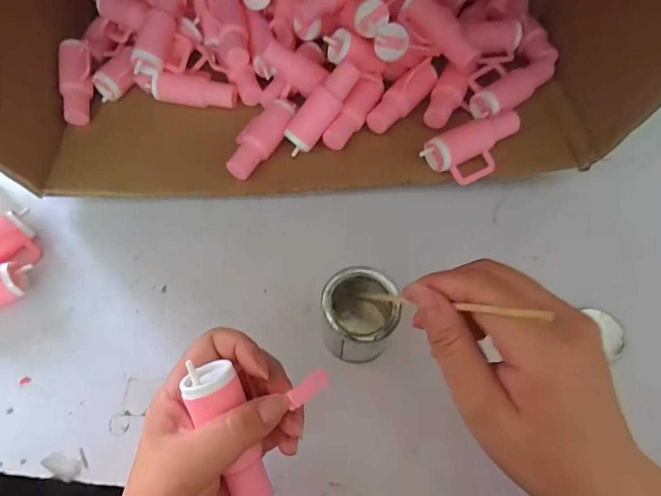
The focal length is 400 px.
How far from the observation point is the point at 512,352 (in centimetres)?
17.3

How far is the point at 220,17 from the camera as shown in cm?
38.1

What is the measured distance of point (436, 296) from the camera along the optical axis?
0.196m

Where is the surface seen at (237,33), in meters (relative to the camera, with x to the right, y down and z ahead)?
(-0.091, -0.209, 0.387)

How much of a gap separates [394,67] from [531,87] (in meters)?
0.125

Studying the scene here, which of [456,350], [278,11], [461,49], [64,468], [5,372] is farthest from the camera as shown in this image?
[278,11]

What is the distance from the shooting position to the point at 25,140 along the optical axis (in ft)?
1.234

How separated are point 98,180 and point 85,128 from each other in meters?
0.063

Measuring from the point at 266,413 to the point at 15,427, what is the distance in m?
0.214

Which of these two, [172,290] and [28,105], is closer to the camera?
[172,290]

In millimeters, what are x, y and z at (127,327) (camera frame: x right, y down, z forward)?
(-165, 64, 314)

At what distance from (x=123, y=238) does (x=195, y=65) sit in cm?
19.5

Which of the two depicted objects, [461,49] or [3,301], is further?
[461,49]

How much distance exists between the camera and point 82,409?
0.286 meters

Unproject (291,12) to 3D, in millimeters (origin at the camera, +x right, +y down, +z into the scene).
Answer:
(-39, -234, 398)

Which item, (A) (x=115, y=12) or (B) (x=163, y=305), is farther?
(A) (x=115, y=12)

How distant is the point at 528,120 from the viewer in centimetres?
37.9

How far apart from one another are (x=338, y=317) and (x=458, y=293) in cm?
13.9

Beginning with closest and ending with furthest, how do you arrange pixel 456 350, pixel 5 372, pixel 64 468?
1. pixel 456 350
2. pixel 64 468
3. pixel 5 372

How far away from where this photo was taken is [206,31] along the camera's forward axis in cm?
41.0

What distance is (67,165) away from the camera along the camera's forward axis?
1.192 feet

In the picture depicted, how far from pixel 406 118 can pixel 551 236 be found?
16.2cm

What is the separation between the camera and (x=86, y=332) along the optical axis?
313 millimetres
